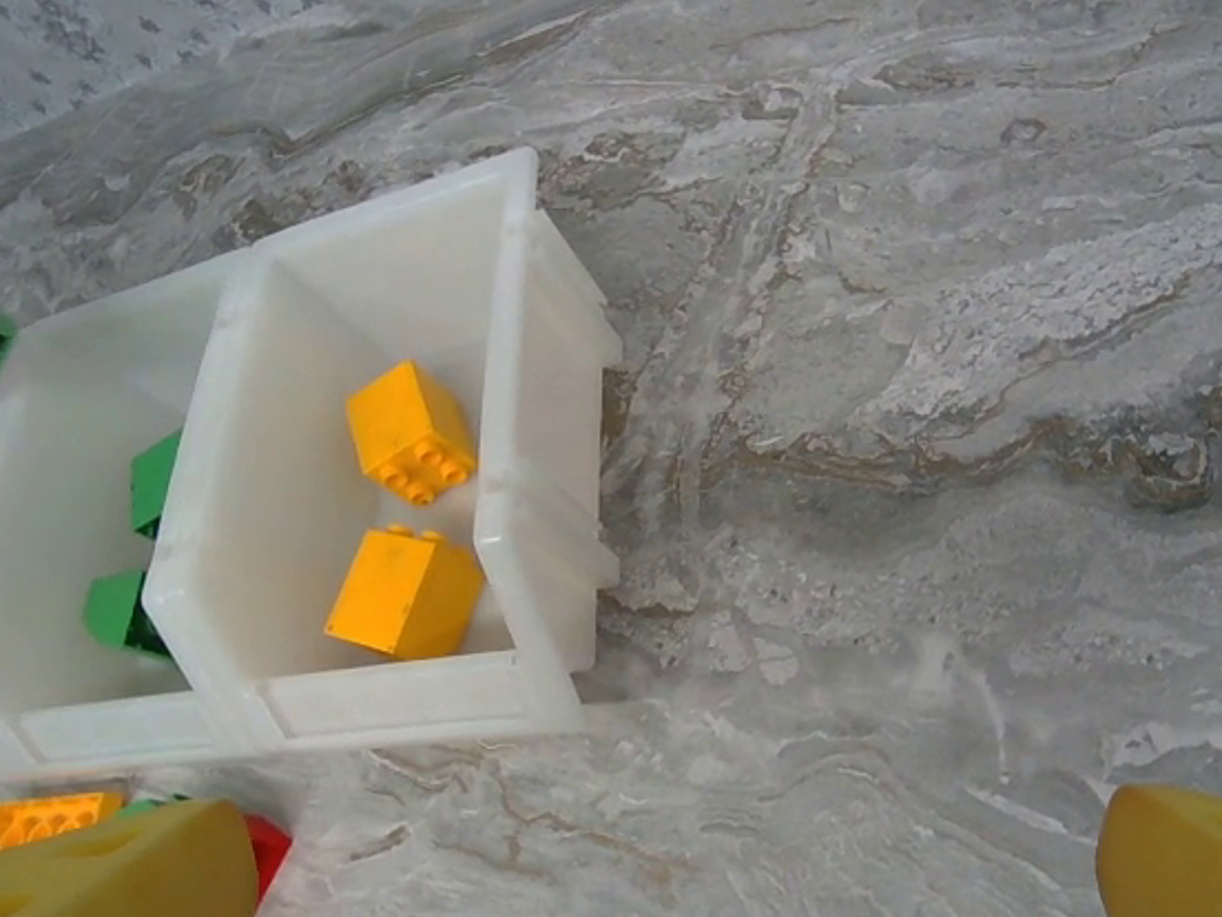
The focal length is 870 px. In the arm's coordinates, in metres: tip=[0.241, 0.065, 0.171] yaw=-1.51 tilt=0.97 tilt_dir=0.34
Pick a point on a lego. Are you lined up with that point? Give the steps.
Lego: at (406, 419)
Spot straight below the gripper: (909, 902)
Gap right in the image ≈ -0.150 m
Gap up in the image ≈ 0.164 m
Image right, in the arm's axes = (cos(yaw), sin(yaw)) = (cos(-1.51), sin(-1.51)) = (0.061, -0.998)
Image up, in the arm's axes = (-sin(yaw), cos(yaw)) = (0.998, 0.061)
Move = gap right × image right + gap up × image up = -0.150 × (0.061, -0.998) + 0.164 × (0.998, 0.061) = (0.155, 0.160) m
New position = tip + move = (0.241, 0.065) + (0.155, 0.160) = (0.396, 0.225) m
Distance to move = √(0.155² + 0.160²) = 0.223 m
Lined up (within 0.02 m)? 0.223 ≥ 0.02, so no
